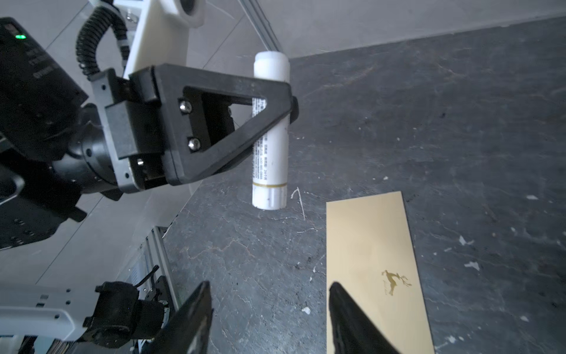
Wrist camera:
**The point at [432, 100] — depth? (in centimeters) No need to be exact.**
32 centimeters

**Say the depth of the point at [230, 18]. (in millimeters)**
630 millimeters

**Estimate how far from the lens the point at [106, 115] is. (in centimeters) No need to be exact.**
11 centimeters

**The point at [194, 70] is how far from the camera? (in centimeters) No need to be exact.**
11 centimeters

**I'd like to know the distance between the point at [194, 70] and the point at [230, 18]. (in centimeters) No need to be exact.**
67 centimeters

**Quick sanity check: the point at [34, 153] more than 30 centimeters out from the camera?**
no

